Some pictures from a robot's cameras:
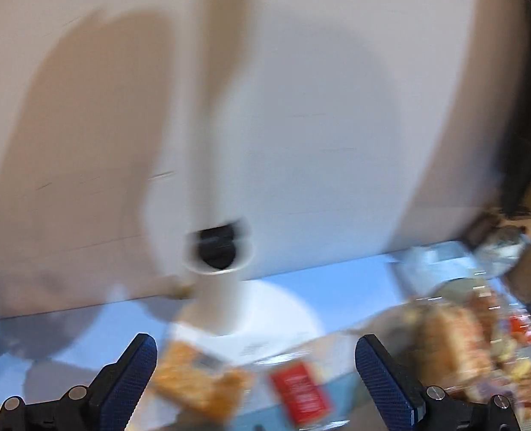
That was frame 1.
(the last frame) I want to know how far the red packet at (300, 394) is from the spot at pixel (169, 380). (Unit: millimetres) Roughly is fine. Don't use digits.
One hundred twelve millimetres.

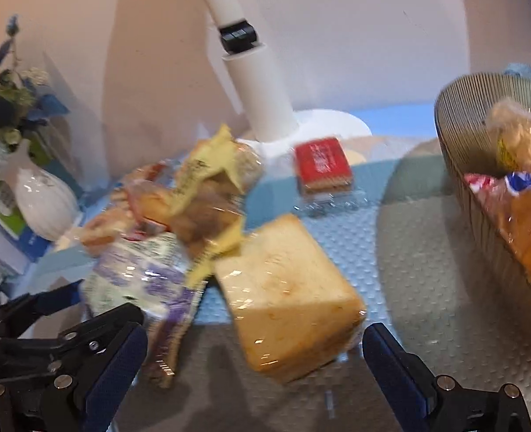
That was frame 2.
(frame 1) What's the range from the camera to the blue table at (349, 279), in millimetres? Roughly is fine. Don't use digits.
Three hundred forty-one millimetres.

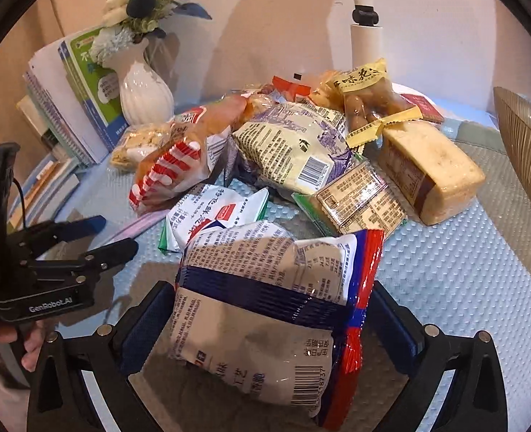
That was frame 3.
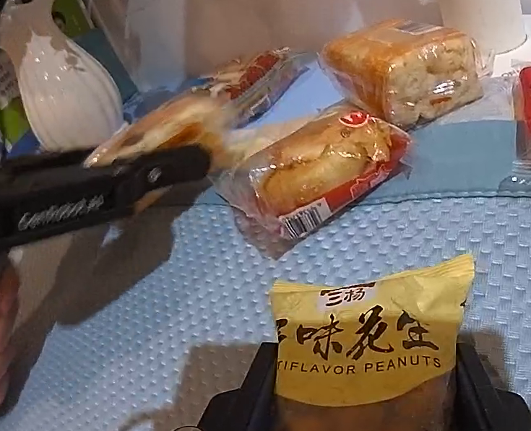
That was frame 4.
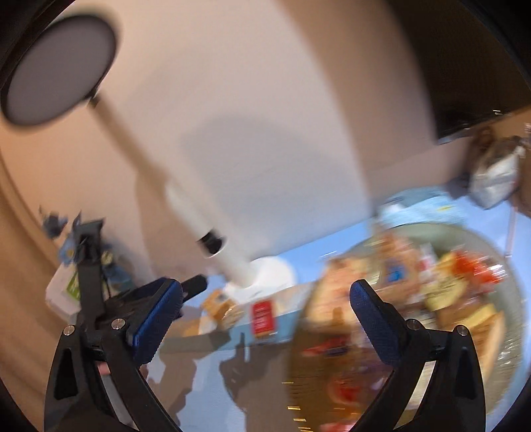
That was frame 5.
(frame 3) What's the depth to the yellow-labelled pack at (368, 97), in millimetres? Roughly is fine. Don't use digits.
One hundred thirty-eight millimetres.

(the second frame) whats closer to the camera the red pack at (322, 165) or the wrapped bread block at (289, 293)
The wrapped bread block.

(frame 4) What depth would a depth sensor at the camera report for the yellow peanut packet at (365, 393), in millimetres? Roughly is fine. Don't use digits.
Eighty-nine millimetres.

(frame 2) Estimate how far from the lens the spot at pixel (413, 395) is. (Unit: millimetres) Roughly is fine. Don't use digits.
Fifty-seven millimetres.

